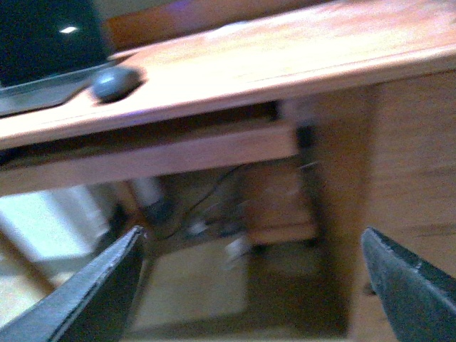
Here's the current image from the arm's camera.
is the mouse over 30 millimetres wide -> yes
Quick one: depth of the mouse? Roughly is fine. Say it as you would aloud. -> four hundred two millimetres
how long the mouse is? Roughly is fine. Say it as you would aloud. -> seventy-three millimetres
